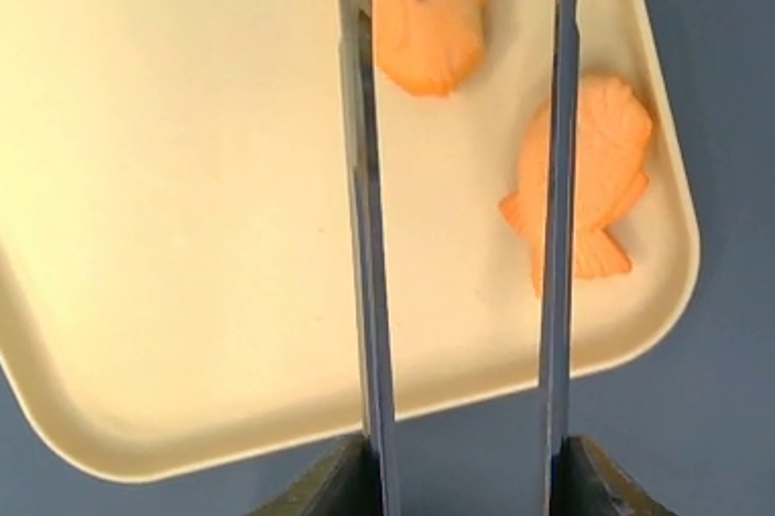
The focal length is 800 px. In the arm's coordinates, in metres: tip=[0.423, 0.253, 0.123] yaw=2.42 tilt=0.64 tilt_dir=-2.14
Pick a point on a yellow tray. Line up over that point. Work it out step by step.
Yellow tray: pixel (90, 33)
Going straight down, the gripper lands at: (505, 332)
Offset right in the picture: about -0.123 m
Offset up in the picture: about 0.087 m
Picture right, in the arm's axes = (cos(yaw), sin(yaw)) = (cos(2.42), sin(2.42)) = (-0.751, 0.661)
Picture up, in the arm's axes = (-sin(yaw), cos(yaw)) = (-0.661, -0.751)
Move = offset right * picture right + offset up * picture up = -0.123 * (-0.751, 0.661) + 0.087 * (-0.661, -0.751) = (0.035, -0.147) m
New position = tip + move = (0.423, 0.253) + (0.035, -0.147) = (0.458, 0.106) m
Distance to move = sqrt(0.035^2 + (-0.147)^2) = 0.151 m
Lined up before moving (within 0.02 m)? 0.151 >= 0.02, so no
